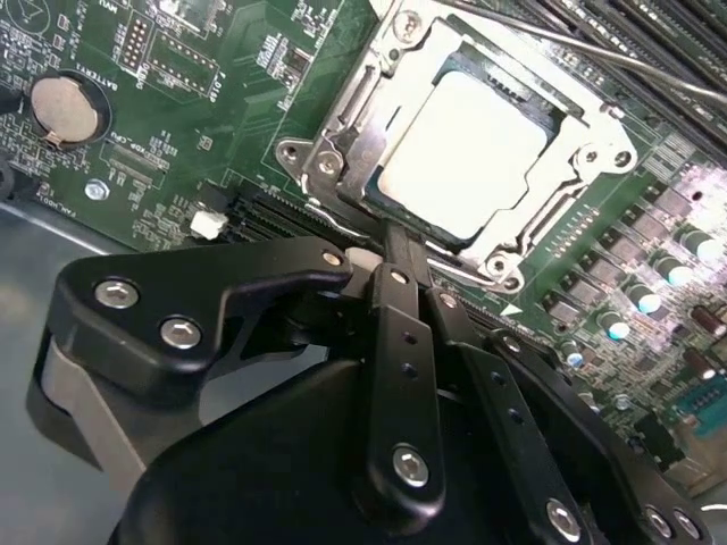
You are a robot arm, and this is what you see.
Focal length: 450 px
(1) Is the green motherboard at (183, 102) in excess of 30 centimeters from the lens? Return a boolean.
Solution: False
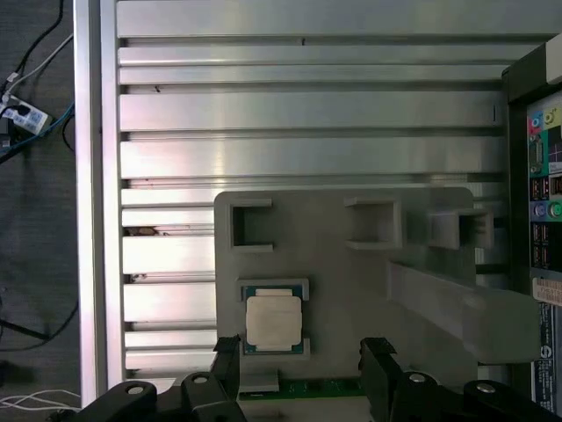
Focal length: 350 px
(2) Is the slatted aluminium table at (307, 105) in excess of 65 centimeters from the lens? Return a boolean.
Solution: False
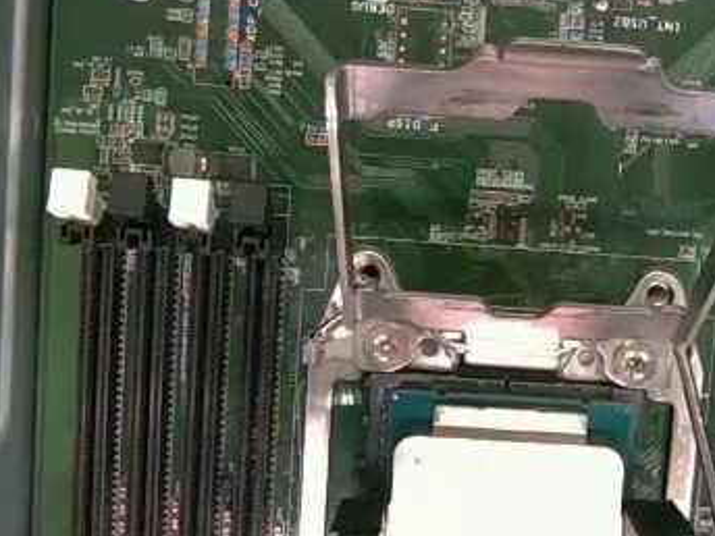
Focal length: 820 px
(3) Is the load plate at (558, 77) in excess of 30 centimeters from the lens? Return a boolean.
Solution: False
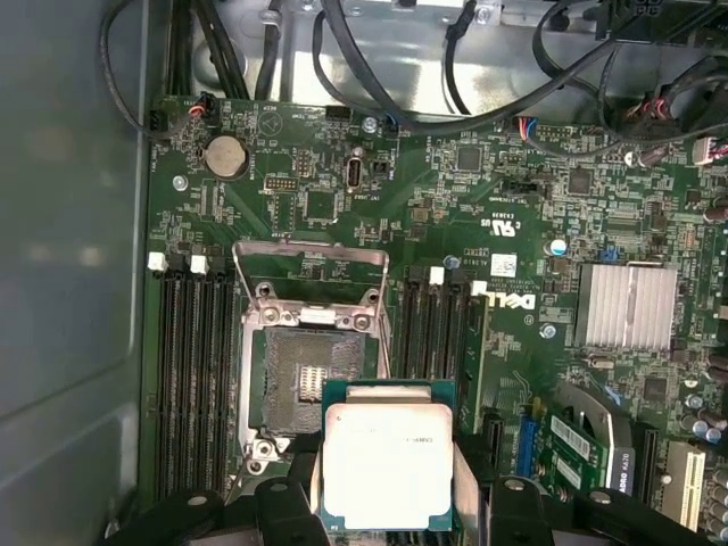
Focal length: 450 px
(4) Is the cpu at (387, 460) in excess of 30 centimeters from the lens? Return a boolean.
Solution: False
